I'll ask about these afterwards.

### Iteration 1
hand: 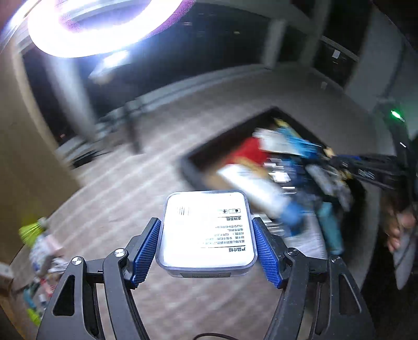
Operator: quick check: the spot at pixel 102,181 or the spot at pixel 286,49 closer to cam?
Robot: the spot at pixel 102,181
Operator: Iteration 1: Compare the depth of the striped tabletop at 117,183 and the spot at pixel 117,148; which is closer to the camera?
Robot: the striped tabletop at 117,183
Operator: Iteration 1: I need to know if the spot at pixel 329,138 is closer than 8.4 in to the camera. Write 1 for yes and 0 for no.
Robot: 0

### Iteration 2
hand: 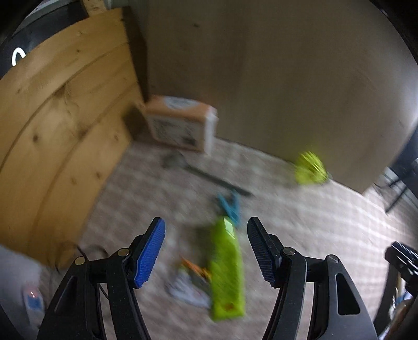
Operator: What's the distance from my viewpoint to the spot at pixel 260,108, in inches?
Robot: approximately 9.4 in
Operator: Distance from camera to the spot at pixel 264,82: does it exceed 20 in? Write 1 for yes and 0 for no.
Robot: 0
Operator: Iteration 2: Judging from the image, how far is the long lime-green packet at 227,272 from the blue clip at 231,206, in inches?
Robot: approximately 4.0 in
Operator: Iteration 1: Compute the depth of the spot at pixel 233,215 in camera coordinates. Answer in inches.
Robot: approximately 4.0 in
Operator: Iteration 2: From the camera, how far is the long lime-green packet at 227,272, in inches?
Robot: approximately 7.5 in
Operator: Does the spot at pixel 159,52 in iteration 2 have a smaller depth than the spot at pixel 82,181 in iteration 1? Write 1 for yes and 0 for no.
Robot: 1
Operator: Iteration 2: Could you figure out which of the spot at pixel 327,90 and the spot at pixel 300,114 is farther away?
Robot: the spot at pixel 300,114
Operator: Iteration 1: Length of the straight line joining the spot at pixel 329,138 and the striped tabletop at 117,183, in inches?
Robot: approximately 25.1 in
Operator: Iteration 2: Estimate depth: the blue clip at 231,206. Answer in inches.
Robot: approximately 9.7 in
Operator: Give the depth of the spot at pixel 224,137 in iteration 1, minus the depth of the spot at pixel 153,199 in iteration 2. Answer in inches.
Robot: 2.4 in
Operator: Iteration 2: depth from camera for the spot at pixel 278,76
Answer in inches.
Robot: approximately 7.5 in
